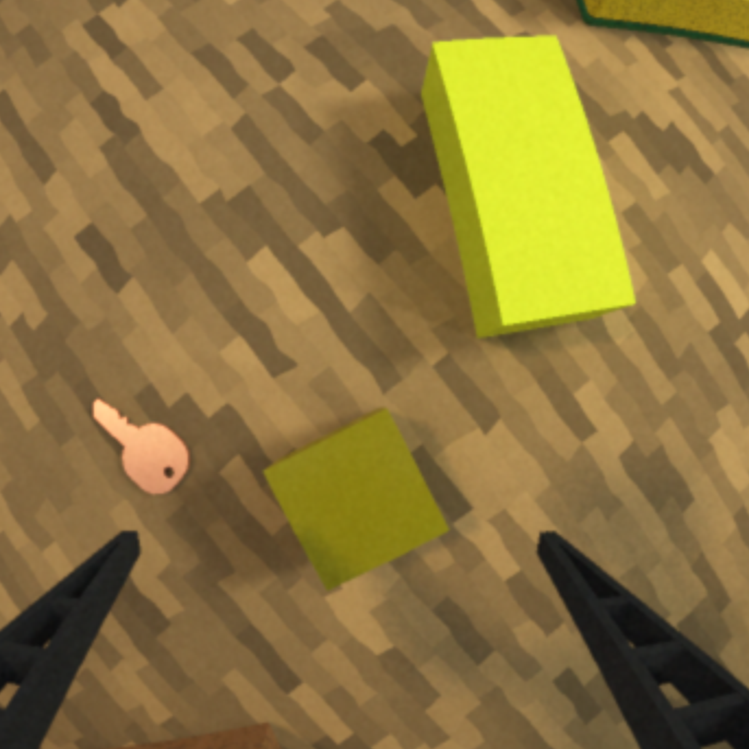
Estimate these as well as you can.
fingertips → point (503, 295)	3.7 in.
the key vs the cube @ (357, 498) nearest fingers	The cube.
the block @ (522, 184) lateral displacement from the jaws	Right 2.2 in.
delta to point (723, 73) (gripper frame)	Right 6.9 in / up 5.6 in / forward 5.4 in.
